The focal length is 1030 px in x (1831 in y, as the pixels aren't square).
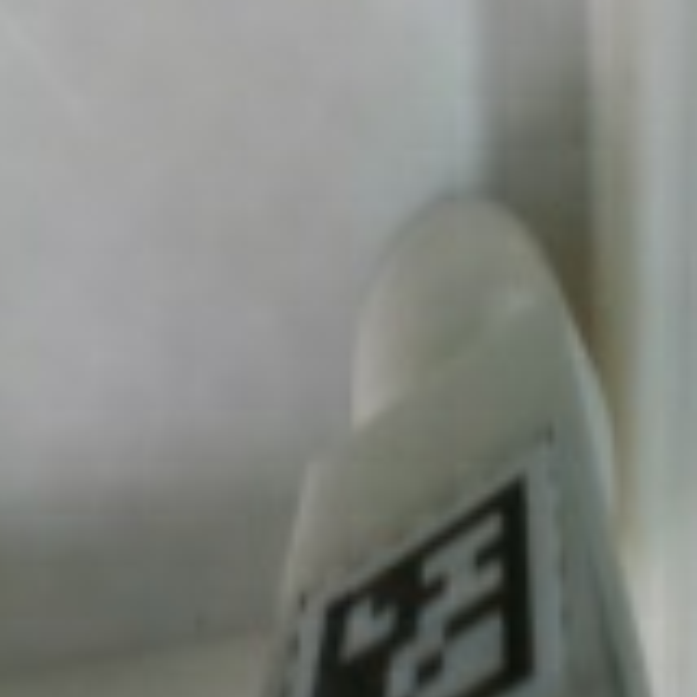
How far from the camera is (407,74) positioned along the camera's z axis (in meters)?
0.14

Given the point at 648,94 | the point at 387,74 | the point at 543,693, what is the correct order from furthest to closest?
the point at 387,74
the point at 648,94
the point at 543,693

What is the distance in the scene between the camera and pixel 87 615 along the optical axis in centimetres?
15.8

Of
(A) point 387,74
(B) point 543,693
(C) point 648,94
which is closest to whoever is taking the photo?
(B) point 543,693

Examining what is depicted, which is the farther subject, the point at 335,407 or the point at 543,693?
the point at 335,407

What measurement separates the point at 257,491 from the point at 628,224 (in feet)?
0.20

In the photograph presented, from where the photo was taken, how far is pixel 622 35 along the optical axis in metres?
0.12

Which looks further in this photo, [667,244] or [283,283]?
[283,283]

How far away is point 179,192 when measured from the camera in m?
0.15

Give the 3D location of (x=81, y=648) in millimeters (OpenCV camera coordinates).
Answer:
(-39, 25, 159)

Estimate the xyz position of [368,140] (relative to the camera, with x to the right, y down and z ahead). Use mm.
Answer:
(3, -17, 146)

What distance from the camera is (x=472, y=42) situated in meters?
0.14

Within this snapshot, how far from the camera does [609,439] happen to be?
0.432ft

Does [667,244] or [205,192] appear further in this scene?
[205,192]

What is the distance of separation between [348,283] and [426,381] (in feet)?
0.12

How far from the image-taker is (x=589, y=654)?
0.07 metres

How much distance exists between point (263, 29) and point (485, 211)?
0.110ft

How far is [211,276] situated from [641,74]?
0.06 metres

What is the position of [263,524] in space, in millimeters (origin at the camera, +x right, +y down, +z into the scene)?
(-13, 15, 156)

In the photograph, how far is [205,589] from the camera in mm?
158

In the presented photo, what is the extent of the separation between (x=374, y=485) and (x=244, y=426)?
0.05 metres

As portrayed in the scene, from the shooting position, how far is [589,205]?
14.7cm

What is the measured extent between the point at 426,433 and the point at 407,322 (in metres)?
0.03
